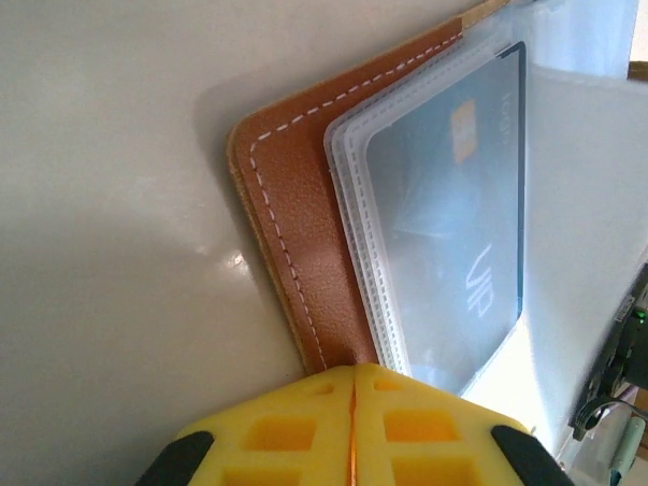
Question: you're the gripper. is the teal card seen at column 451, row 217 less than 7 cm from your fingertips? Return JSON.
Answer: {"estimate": true}

